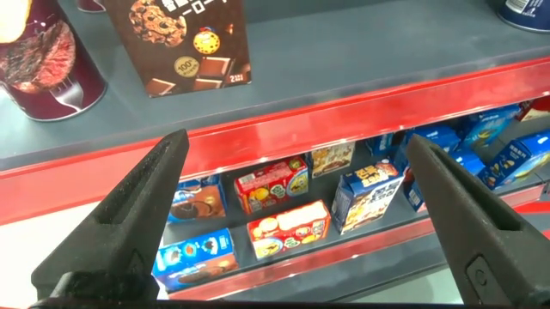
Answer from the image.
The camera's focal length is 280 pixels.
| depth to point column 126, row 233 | 74 millimetres |
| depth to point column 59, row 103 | 229 millimetres |
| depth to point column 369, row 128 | 278 millimetres |
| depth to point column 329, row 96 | 263 millimetres |
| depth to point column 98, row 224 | 76 millimetres |
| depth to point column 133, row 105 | 255 millimetres |
